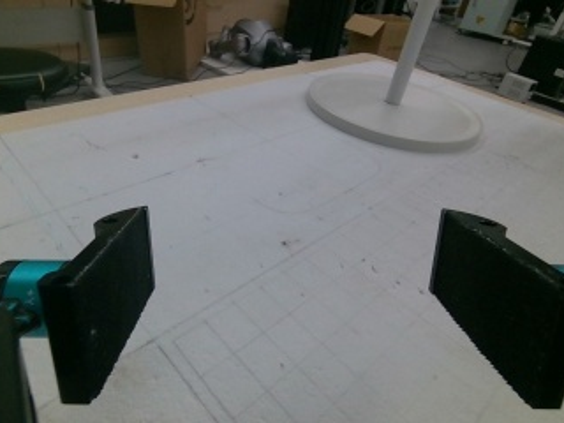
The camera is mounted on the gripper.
1. Is it the spot at 270,55 or the spot at 536,136 that's closer to the camera?
spot at 536,136
2. I need to know: is the spot at 296,386 nearer the camera than the spot at 25,247 is? Write 1 for yes and 0 for no.
1
3. From this vantage point, how far off is the spot at 480,170 in inches? Number only.
15.5
4. Could you estimate how far the spot at 499,32 is from the camera in inches? Number only.
164.9
5. From this vantage point, how far off is the spot at 185,23 in inches? Number only.
85.2
6. Judging from the image, how far is the spot at 185,23 from the spot at 536,136 in inches? Number only.
83.8
